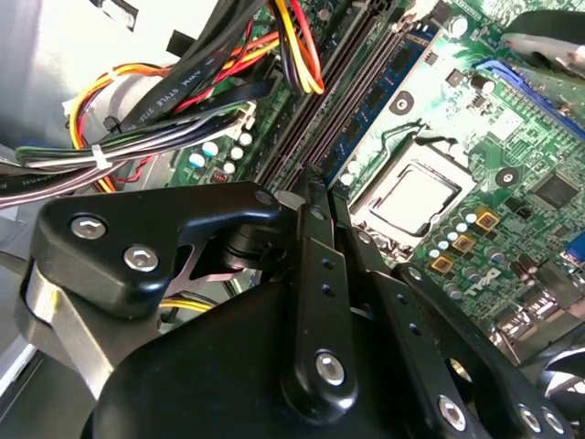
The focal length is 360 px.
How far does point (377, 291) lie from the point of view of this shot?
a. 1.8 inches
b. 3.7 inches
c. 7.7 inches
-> b
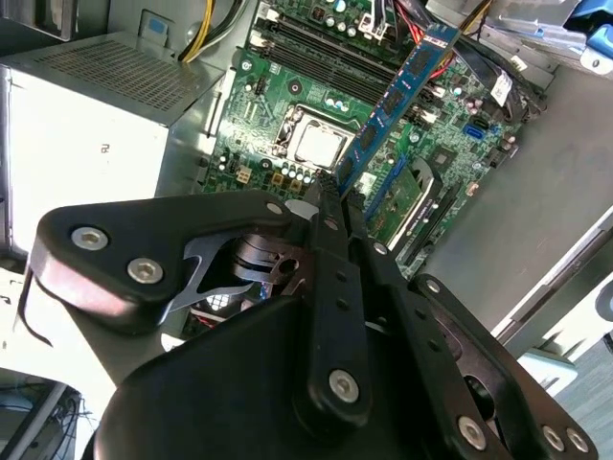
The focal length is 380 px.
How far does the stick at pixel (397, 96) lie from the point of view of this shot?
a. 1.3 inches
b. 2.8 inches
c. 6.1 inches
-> c
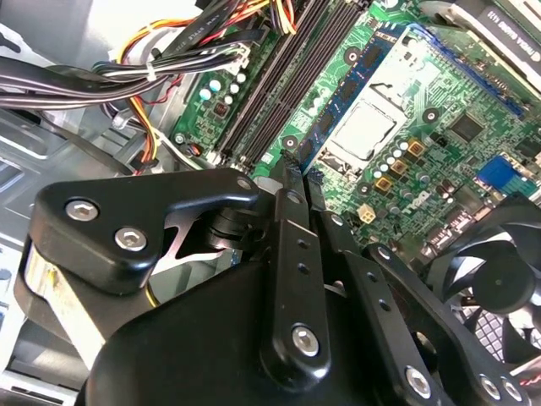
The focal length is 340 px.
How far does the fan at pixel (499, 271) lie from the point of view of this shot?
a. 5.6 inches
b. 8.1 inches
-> b
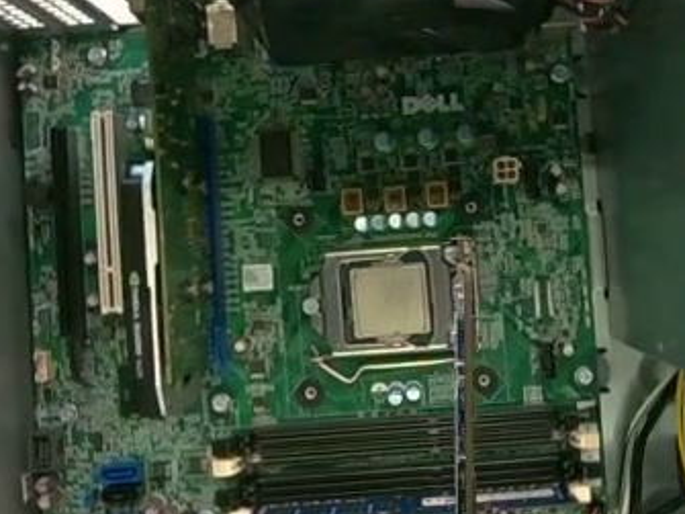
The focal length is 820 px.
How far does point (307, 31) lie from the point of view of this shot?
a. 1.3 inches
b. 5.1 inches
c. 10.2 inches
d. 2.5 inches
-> c
